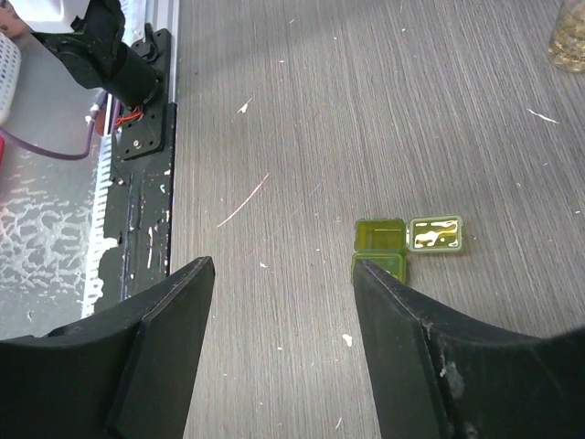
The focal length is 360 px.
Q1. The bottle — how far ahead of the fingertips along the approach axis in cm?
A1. about 19.7 centimeters

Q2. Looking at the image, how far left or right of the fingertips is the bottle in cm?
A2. right by 21.4 centimeters

